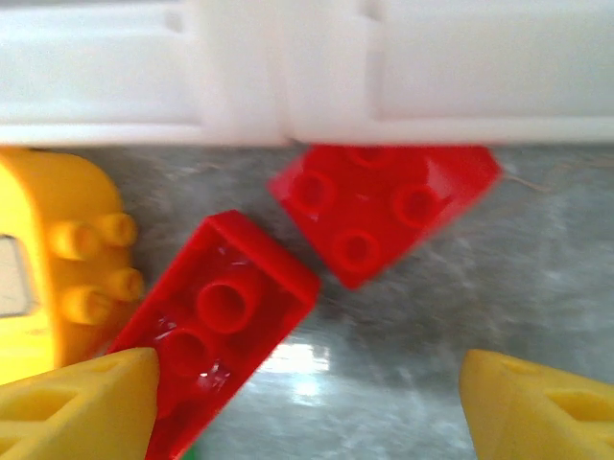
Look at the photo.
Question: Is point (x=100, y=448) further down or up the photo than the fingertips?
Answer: down

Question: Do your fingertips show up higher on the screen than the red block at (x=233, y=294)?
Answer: no

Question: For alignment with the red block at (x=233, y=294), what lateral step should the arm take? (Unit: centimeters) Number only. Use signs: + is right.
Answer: -1.9

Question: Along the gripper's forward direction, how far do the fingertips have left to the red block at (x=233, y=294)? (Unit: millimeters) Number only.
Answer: 7

